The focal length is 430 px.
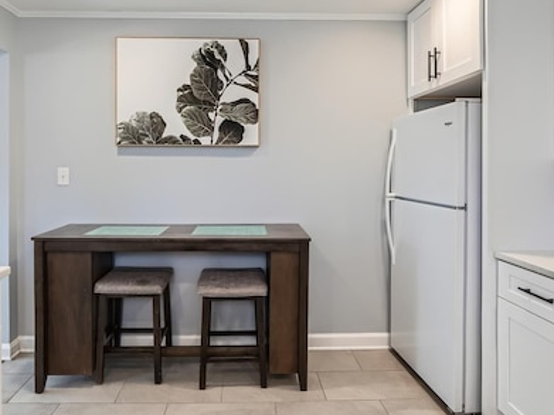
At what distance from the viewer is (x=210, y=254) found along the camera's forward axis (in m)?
3.01

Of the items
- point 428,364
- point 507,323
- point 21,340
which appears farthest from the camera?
point 21,340

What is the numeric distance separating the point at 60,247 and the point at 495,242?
7.58 ft

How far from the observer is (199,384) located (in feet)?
8.58

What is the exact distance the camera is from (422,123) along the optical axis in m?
2.47

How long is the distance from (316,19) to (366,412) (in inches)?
96.8

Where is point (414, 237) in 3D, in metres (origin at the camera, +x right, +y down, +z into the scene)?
(0.81, 0.17, 2.64)

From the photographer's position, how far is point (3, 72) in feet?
8.90

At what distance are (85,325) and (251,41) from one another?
6.86 ft

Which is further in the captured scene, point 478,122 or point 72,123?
point 72,123

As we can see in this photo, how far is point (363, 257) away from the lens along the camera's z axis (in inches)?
123

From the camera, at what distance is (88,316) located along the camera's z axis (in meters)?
2.50

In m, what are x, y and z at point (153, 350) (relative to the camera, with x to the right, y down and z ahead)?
(-0.75, 0.85, 2.63)

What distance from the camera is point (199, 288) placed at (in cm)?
254

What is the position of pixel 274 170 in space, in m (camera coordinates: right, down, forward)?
(-0.03, -0.27, 3.03)

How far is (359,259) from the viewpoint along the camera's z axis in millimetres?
3133

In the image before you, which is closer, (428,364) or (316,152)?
(428,364)

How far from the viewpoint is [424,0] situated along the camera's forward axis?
270 cm

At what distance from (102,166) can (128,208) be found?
347 millimetres

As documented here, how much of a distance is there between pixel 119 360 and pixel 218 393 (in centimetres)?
83

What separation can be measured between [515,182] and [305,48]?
1595mm

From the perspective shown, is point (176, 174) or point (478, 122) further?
point (176, 174)

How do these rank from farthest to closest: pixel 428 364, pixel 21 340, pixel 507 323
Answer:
pixel 21 340 > pixel 428 364 > pixel 507 323
